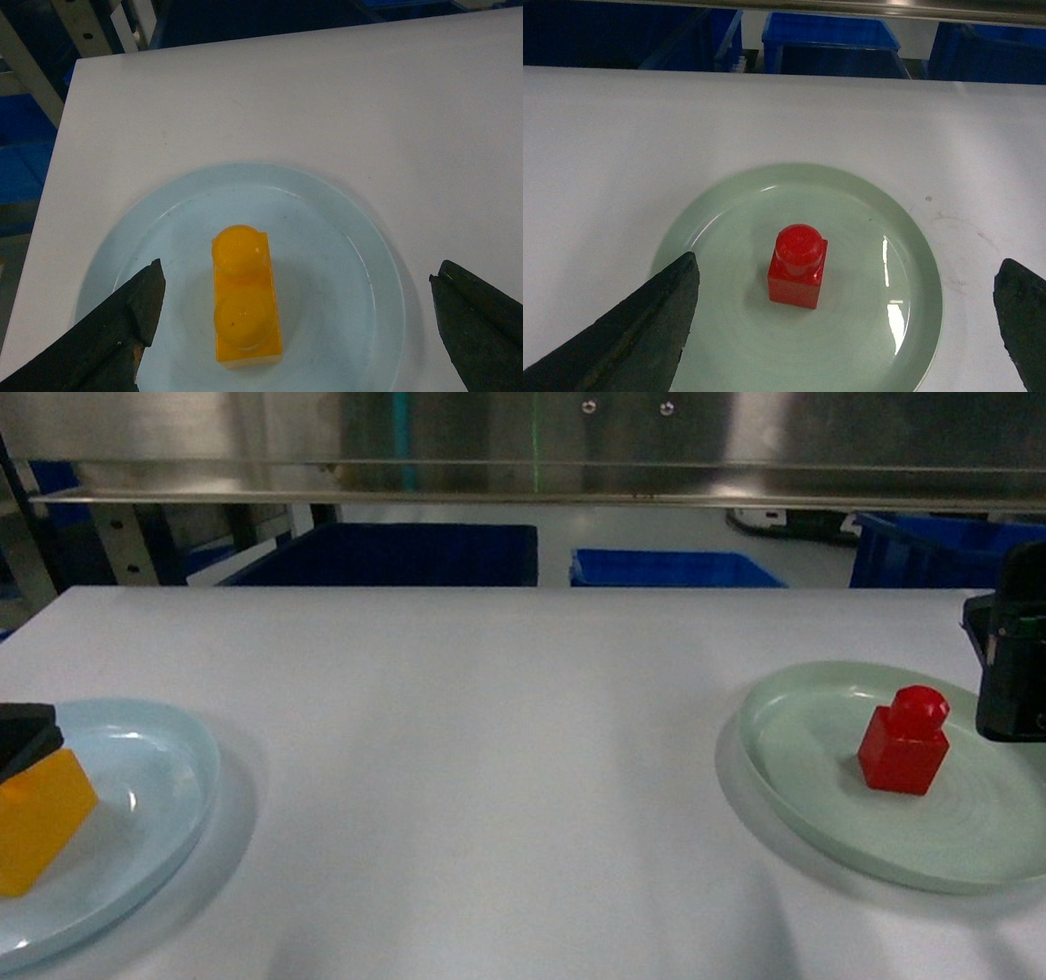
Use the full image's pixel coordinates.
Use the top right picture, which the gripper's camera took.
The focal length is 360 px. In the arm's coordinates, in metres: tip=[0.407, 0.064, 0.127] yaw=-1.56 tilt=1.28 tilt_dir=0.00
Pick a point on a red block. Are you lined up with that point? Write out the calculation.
Red block: pixel (797, 266)
Spot straight below the gripper: (818, 390)
Error right in the picture ≈ -0.014 m
Error up in the picture ≈ 0.048 m
Picture right, in the arm's axes = (cos(yaw), sin(yaw)) = (cos(-1.56), sin(-1.56)) = (0.011, -1.000)
Picture up, in the arm's axes = (-sin(yaw), cos(yaw)) = (1.000, 0.011)
Move = error right × picture right + error up × picture up = -0.014 × (0.011, -1.000) + 0.048 × (1.000, 0.011) = (0.048, 0.015) m
Target = tip + move = (0.407, 0.064) + (0.048, 0.015) = (0.455, 0.079) m
Length of the move = √(0.048² + 0.015²) = 0.050 m
Lined up (within 0.02 m)? 0.050 ≥ 0.02, so no
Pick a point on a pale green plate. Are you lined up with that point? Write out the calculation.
Pale green plate: pixel (888, 215)
Spot straight below the gripper: (818, 390)
Error right in the picture ≈ 0.051 m
Error up in the picture ≈ 0.117 m
Picture right, in the arm's axes = (cos(yaw), sin(yaw)) = (cos(-1.56), sin(-1.56)) = (0.011, -1.000)
Picture up, in the arm's axes = (-sin(yaw), cos(yaw)) = (1.000, 0.011)
Move = error right × picture right + error up × picture up = 0.051 × (0.011, -1.000) + 0.117 × (1.000, 0.011) = (0.118, -0.050) m
Target = tip + move = (0.407, 0.064) + (0.118, -0.050) = (0.525, 0.014) m
Length of the move = √(0.118² + (-0.050)²) = 0.128 m
Lined up (within 0.02 m)? 0.128 ≥ 0.02, so no
